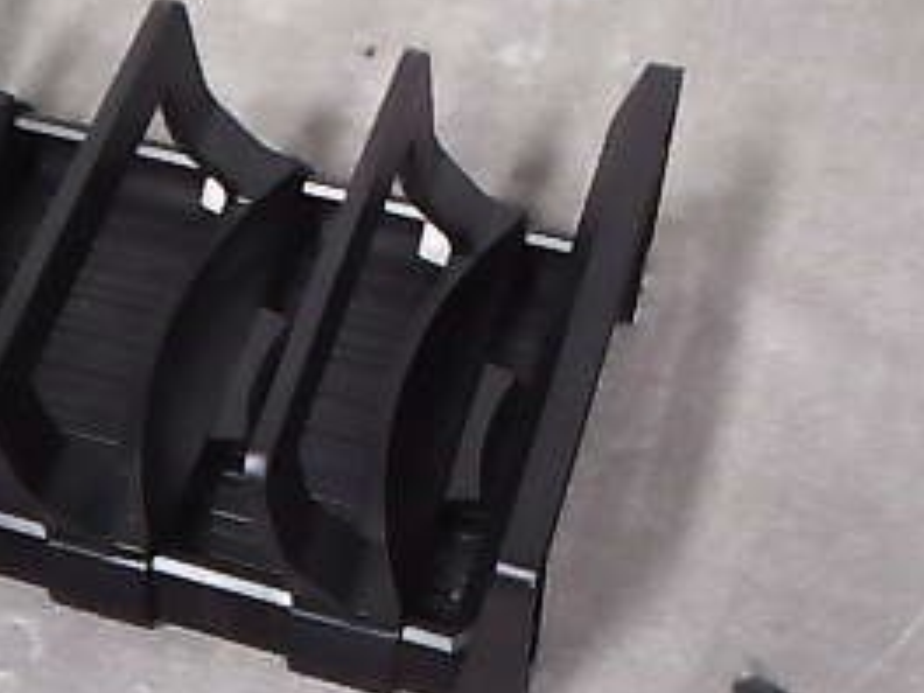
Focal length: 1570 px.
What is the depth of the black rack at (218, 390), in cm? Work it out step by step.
True size ≈ 12.5 cm
Edges: (40, 584), (192, 30)
Size in the image = √((192 - 40)² + (584 - 30)²) = 574 px
Depth = focal length × true size / size in the image = 1570 × 12.5 / 574 = 34.2 cm
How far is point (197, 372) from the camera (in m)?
0.354
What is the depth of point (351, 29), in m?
0.429
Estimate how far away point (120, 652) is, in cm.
34.0
